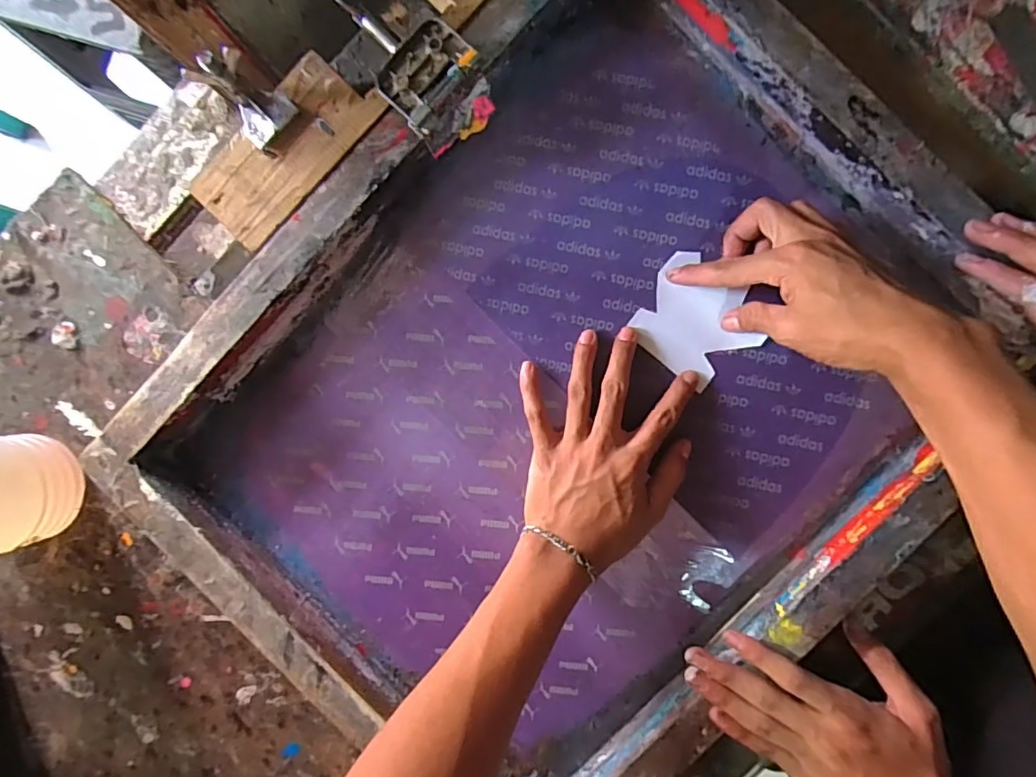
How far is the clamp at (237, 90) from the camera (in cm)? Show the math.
Opposite edges: (197, 53), (280, 133)
Physical size ≈ 7.4 cm
Size in the image = √((280 − 197)² + (133 − 53)²) = 115 px
Focal length ≈ 530 px
Distance = focal length × physical size ÷ size in the image = 530 × 7.4 ÷ 115 = 34.1 cm
